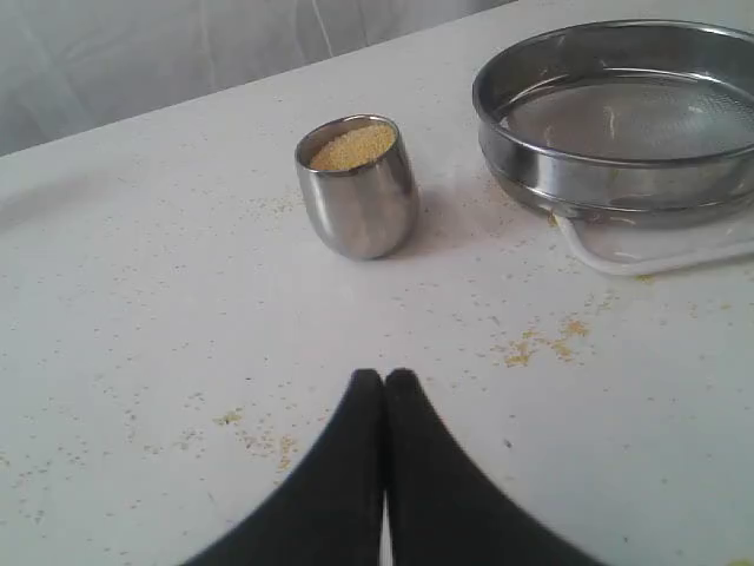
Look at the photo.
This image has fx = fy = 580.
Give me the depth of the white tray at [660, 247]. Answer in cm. 33.9 cm.
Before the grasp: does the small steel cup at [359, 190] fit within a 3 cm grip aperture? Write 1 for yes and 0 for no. 0
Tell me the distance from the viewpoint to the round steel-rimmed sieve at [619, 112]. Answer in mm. 451 mm.
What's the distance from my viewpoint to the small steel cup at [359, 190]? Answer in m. 0.334 m.
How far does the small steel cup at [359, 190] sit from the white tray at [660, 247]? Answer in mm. 177 mm.
